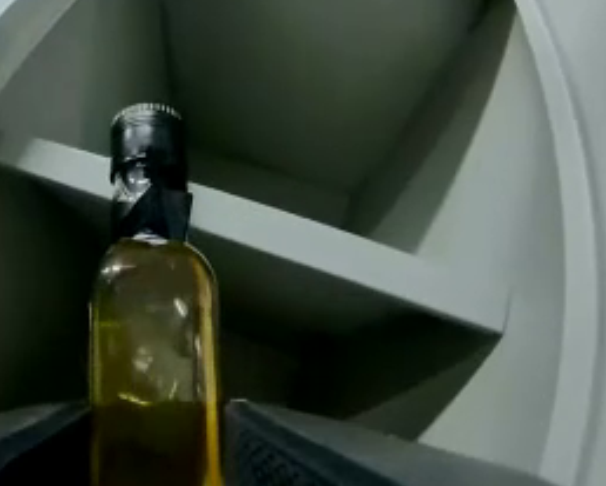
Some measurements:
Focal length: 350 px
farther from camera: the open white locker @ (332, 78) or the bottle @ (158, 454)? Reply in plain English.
The open white locker is more distant.
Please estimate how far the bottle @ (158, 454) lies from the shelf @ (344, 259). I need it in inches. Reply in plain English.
About 4.2 inches, straight-line.
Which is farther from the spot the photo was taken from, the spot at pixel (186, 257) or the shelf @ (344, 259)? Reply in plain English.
The shelf @ (344, 259), by depth.
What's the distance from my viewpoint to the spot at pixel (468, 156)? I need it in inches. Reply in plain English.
It's 10.2 inches away.
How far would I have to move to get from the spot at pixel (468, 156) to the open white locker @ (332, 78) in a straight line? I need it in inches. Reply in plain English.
Estimated: 7.0 inches.
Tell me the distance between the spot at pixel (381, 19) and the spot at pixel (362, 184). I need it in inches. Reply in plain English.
The distance is about 10.4 inches.
